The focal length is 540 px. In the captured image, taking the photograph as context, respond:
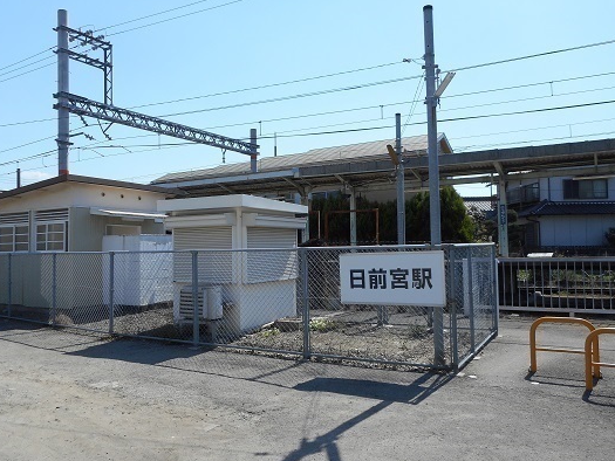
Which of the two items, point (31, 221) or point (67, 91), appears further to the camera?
point (67, 91)

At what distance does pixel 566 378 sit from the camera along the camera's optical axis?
6867 mm

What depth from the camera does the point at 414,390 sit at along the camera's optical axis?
21.2 ft

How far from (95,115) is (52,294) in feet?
35.8

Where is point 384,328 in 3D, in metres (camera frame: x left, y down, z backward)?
(-1.53, 1.94, -10.63)

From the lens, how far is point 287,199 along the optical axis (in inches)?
1038

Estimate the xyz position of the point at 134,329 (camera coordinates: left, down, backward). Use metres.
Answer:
(3.58, 2.04, -10.99)

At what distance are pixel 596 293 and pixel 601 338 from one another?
323 cm

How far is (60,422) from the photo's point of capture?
550 cm

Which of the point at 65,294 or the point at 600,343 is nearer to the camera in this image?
the point at 600,343

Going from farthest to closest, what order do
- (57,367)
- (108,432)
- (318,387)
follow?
(57,367) > (318,387) > (108,432)

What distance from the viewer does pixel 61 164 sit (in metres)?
21.4

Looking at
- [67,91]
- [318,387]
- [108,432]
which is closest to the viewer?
[108,432]

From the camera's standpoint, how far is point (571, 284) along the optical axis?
40.5 feet

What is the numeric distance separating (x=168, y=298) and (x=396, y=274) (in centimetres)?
866

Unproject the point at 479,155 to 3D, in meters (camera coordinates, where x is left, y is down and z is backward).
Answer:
(-5.12, -2.25, -16.04)

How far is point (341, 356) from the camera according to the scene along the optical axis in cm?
787

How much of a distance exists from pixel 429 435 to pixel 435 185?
408 cm

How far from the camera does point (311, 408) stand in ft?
19.3

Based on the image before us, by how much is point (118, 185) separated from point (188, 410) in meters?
10.3

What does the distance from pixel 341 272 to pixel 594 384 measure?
3.52 metres

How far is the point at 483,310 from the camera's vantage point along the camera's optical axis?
31.5 feet

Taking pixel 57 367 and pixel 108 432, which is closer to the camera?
pixel 108 432
